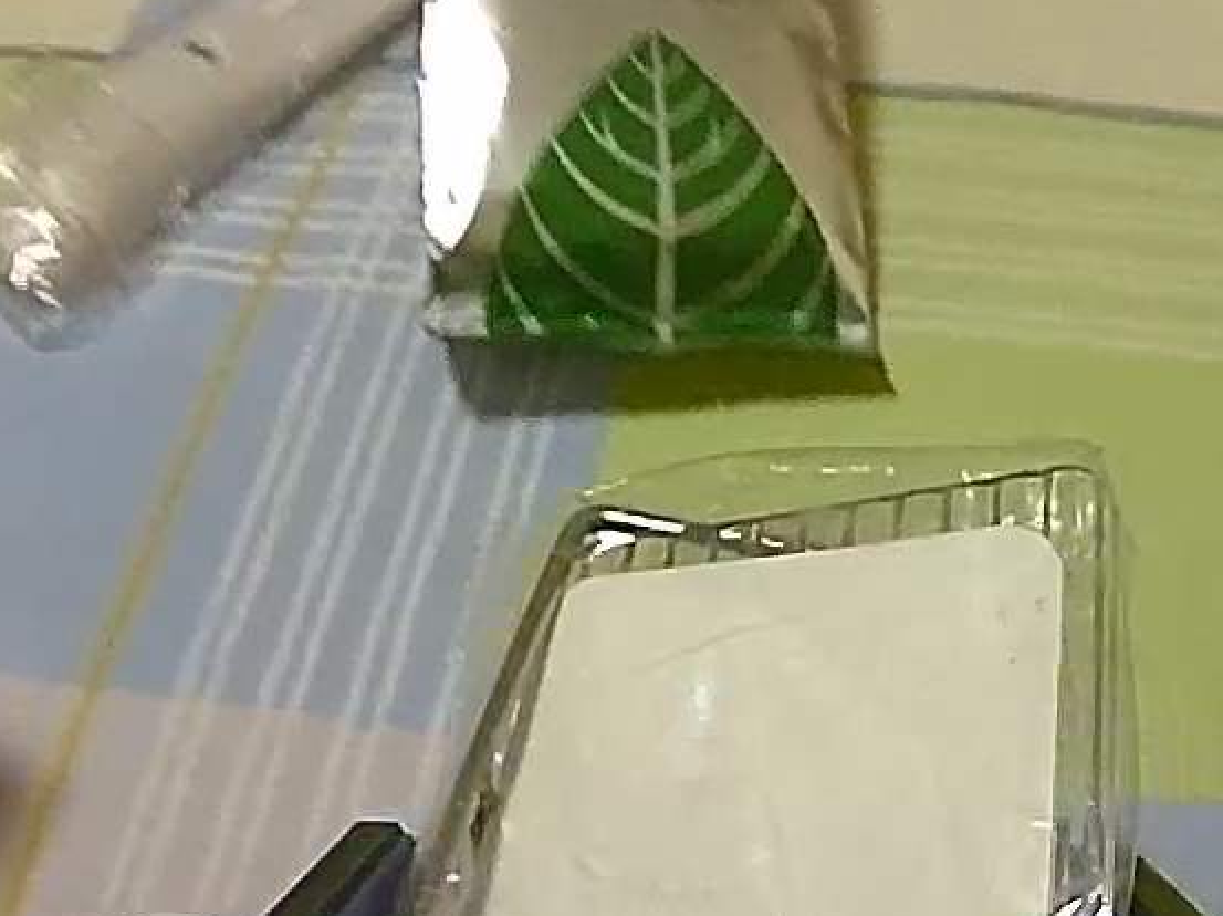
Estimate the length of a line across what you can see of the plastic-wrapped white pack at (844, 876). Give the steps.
True size ≈ 5.4 cm
Edge pixels: (421, 890), (1124, 867)
Size in the image = √((1124 - 421)² + (890 - 867)²) = 703 px
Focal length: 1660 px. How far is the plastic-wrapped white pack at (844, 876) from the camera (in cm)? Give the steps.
Depth = focal length × true size / size in the image = 1660 × 5.4 / 703 = 12.8 cm
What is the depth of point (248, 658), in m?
0.26
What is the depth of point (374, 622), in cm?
26.5
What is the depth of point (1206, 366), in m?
0.30
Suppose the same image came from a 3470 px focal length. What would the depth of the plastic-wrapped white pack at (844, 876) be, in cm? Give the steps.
Depth = focal length × true size / size in the image = 3470 × 5.4 / 703 = 26.7 cm
